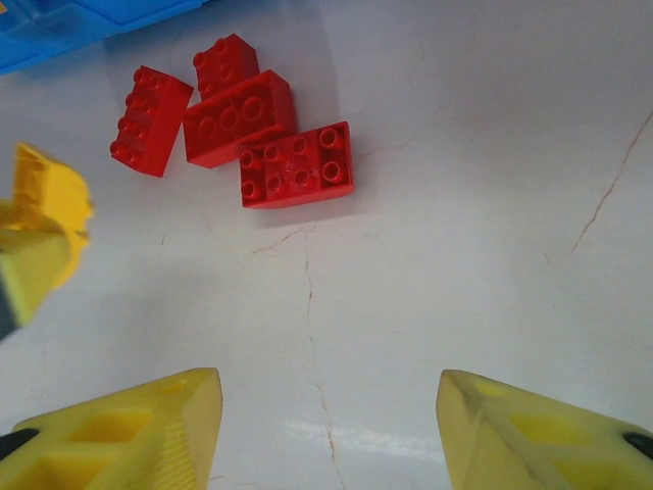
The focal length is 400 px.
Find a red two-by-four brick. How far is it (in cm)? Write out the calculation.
Pixel: (250, 114)
Edges: (186, 143), (292, 96)
Size in pixels = √((292 − 186)² + (143 − 96)²) = 116 px
Real size ≈ 6.7 cm
Distance = focal length × real size ÷ size in pixels = 400 × 6.7 ÷ 116 = 23.1 cm
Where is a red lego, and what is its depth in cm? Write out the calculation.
Pixel: (157, 101)
Edges: (133, 168), (166, 74)
Size in pixels = √((166 − 133)² + (168 − 74)²) = 100 px
Real size ≈ 6.2 cm
Distance = focal length × real size ÷ size in pixels = 400 × 6.2 ÷ 100 = 24.8 cm
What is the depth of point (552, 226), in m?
0.163
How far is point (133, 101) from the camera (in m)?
0.255
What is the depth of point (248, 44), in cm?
24.1
